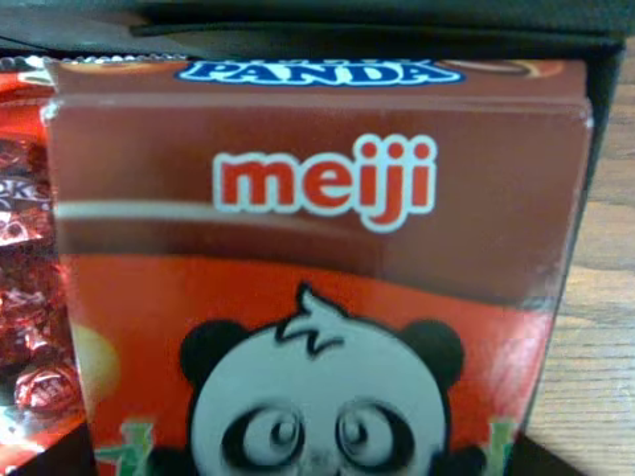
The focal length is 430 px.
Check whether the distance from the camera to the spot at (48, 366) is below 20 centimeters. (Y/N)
Y
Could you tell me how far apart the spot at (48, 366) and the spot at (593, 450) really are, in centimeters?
21.5 centimeters
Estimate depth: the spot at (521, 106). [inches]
2.2 inches
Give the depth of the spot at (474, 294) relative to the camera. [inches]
2.3 inches
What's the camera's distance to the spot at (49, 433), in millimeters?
108 millimeters
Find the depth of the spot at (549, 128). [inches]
2.2 inches
